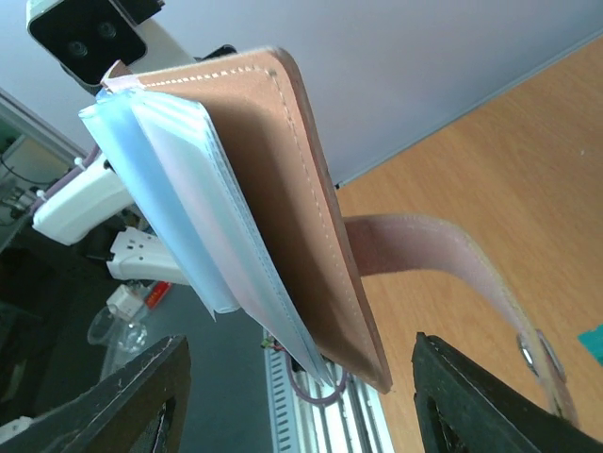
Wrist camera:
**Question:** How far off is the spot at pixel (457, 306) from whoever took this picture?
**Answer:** Around 49.4 cm

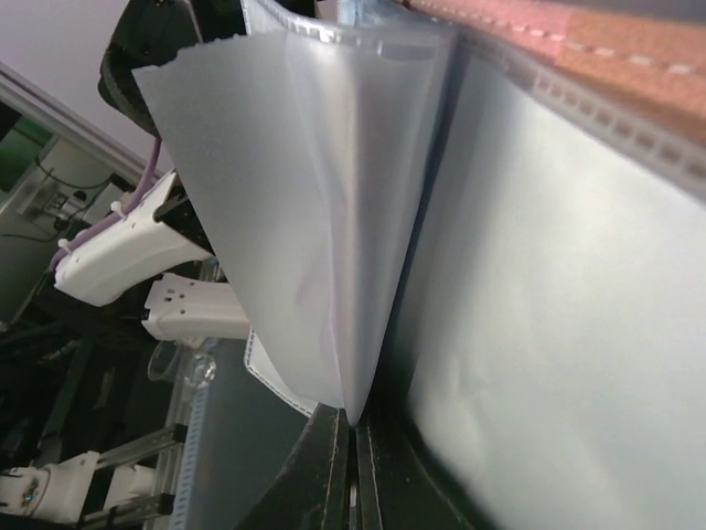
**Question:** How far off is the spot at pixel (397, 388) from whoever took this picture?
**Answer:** Around 9.1 cm

